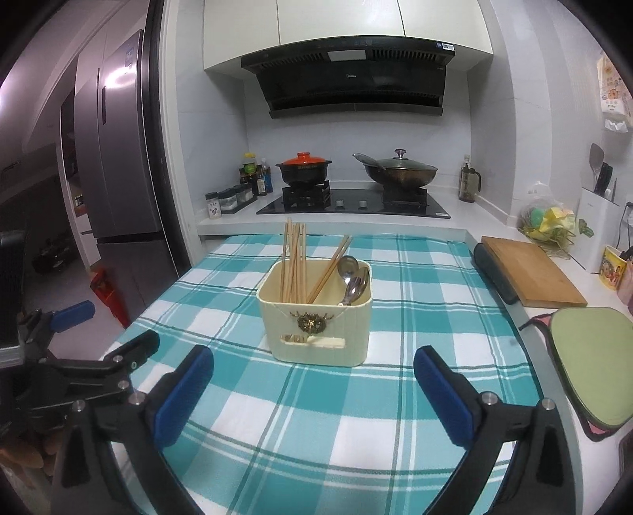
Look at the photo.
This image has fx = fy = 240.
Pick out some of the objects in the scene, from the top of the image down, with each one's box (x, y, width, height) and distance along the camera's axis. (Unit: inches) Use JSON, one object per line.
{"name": "black pot with orange lid", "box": [276, 152, 56, 37], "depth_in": 37.2}
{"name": "black gas stove", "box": [257, 181, 193, 38], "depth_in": 39.0}
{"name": "wooden chopstick", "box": [307, 236, 45, 68], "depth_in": 16.0}
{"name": "metal spoon", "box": [337, 255, 22, 30], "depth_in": 15.4}
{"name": "cream plastic utensil holder", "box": [257, 259, 115, 108], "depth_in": 13.4}
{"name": "metal spoon", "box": [339, 267, 30, 38], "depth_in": 14.6}

